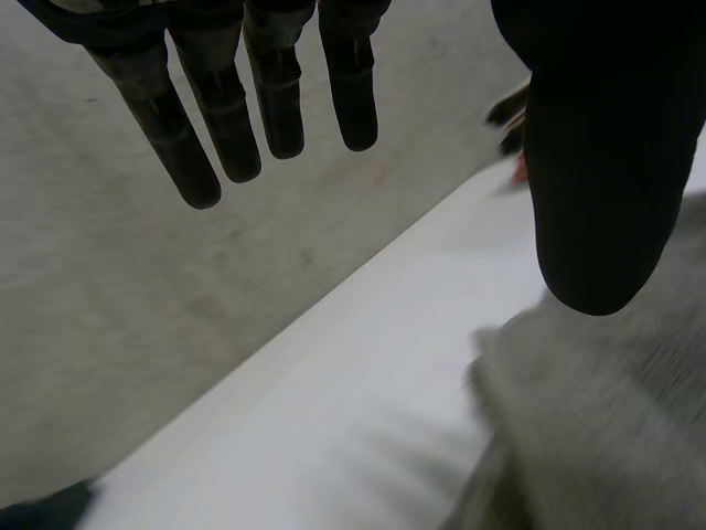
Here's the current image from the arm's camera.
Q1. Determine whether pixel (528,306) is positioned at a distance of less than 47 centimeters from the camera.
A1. yes

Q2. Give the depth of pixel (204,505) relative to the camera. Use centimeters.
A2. Roughly 35.2 centimeters.

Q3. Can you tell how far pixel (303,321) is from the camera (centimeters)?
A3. Approximately 67.0 centimeters.

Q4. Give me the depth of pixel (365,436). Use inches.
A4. Close to 12.1 inches.

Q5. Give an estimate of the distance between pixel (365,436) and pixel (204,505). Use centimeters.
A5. Approximately 15.6 centimeters.

